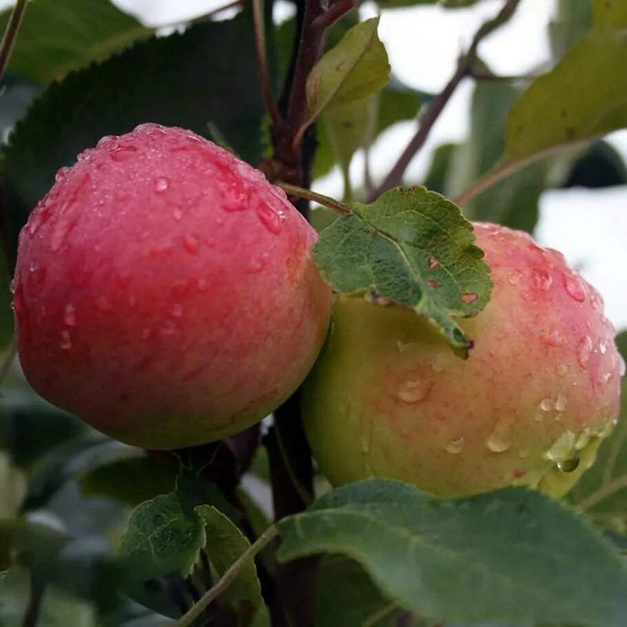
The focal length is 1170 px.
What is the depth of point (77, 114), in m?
0.33
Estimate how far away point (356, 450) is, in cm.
27.9
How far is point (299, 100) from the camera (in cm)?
29.5
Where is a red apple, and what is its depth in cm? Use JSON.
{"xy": [168, 292], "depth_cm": 24.1}
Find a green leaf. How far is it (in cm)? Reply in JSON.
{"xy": [409, 257], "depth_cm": 26.1}
